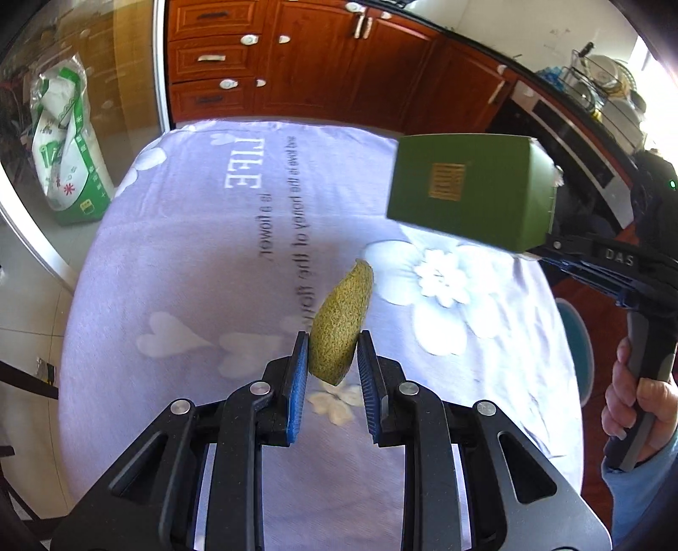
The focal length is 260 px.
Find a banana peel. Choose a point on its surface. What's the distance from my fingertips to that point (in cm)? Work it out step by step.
Where the fingertips would meet: at (330, 343), depth ≈ 13.1 cm
Banana peel: at (337, 322), depth ≈ 11.9 cm
Forward = object depth - fingertip depth = 11.9 - 13.1 = -1.2 cm
Right of the fingertips ≈ 0.4 cm
Down from the fingertips ≈ -1.3 cm
Distance = √(forward² + right² + down²) = √((-1.2)² + 0.4² + (-1.3)²) = 1.8 cm
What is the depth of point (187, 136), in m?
0.282
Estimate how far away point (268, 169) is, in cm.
27.8
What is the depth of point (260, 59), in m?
0.810
